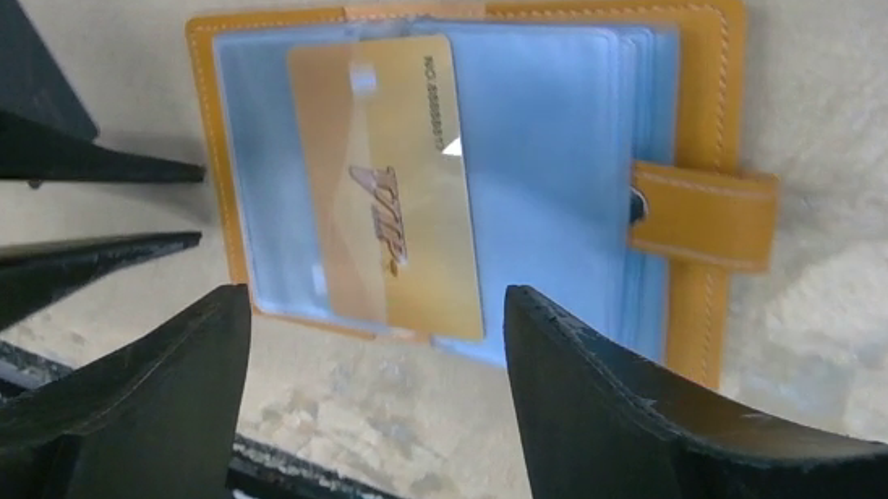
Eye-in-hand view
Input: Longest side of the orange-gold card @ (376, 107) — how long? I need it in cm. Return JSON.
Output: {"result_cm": 8.4}
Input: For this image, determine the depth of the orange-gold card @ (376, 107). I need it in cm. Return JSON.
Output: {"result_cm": 19.1}
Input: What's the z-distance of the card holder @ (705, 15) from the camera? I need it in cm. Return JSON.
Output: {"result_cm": 15.7}
